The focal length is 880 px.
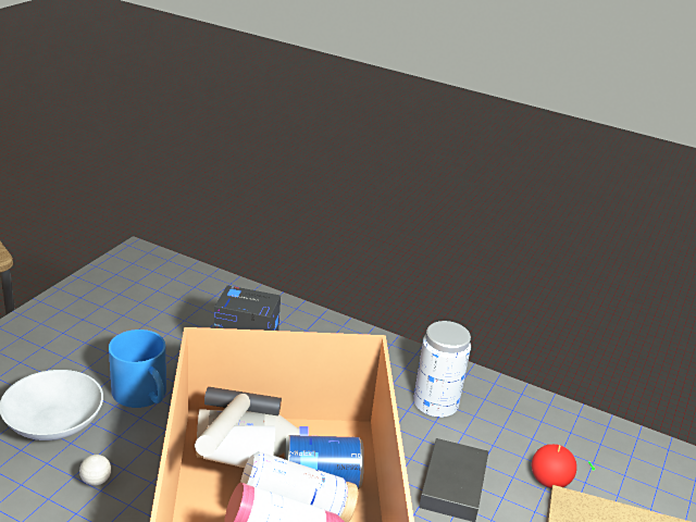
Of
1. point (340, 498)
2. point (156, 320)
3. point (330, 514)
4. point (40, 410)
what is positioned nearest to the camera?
point (330, 514)

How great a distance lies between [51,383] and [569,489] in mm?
808

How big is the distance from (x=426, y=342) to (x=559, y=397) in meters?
0.29

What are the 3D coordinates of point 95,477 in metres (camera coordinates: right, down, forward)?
(-0.351, 0.301, 1.223)

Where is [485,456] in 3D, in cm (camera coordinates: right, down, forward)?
(20.7, 29.4, 132.9)

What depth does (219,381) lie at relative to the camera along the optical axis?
1.35 metres

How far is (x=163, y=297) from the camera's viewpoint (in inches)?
65.29

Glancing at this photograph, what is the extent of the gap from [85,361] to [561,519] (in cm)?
80.2

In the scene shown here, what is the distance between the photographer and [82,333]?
5.061 ft

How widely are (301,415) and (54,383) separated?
0.39 metres

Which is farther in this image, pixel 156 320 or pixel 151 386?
pixel 156 320

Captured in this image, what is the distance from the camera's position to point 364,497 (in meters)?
1.27

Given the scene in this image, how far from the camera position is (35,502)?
1.21 metres

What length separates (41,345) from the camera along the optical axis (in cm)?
150.4

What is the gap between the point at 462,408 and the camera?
4.799 ft

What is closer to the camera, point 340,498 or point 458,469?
point 340,498

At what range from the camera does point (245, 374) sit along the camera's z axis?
134.6 cm
